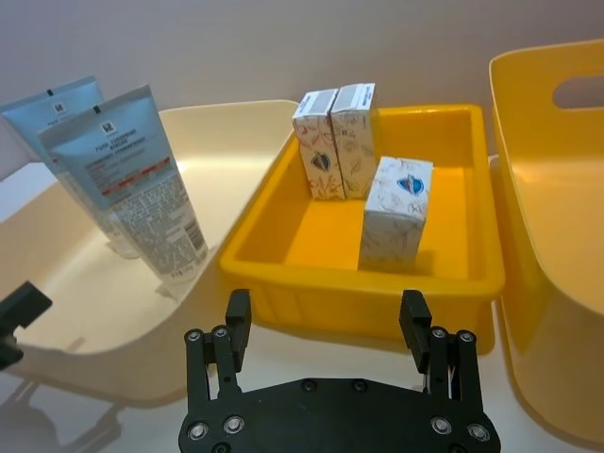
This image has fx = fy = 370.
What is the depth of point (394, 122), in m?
0.39
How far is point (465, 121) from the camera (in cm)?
36.6
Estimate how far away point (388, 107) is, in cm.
41.7
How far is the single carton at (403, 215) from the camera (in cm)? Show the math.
True size ≈ 3.4 cm
Edge pixels: (365, 209), (426, 219)
Size in pixels = √((426 - 365)² + (219 - 209)²) = 62 px
Depth = focal length × true size / size in pixels = 370 × 3.4 / 62 = 20.3 cm
